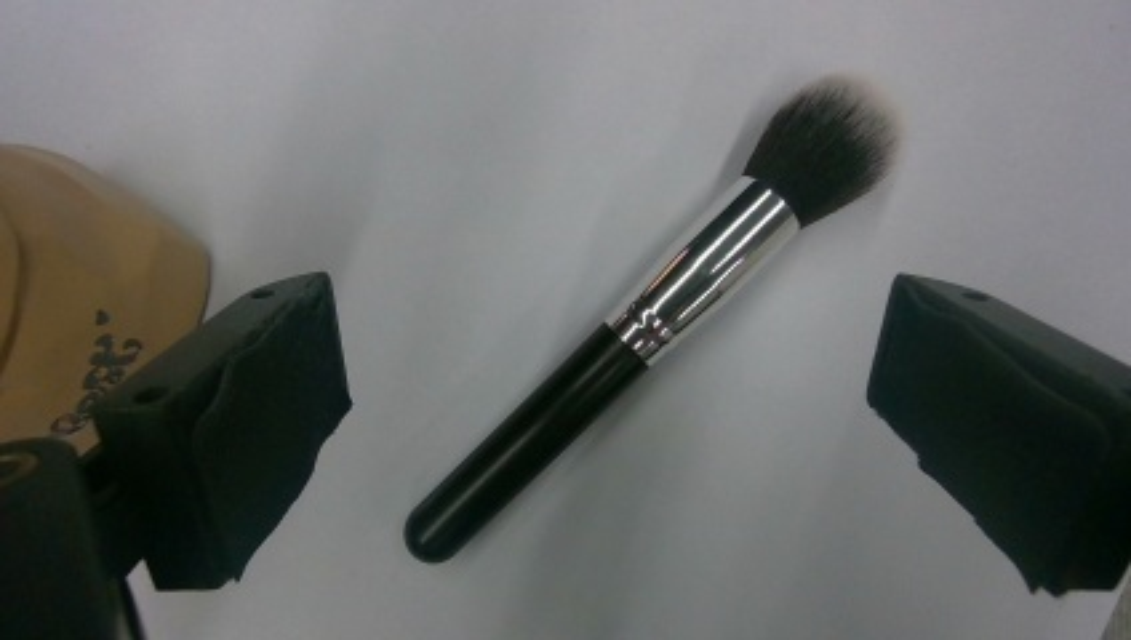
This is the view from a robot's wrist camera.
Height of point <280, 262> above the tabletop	0.0 cm.
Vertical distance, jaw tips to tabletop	4.8 cm.
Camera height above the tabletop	16.0 cm.
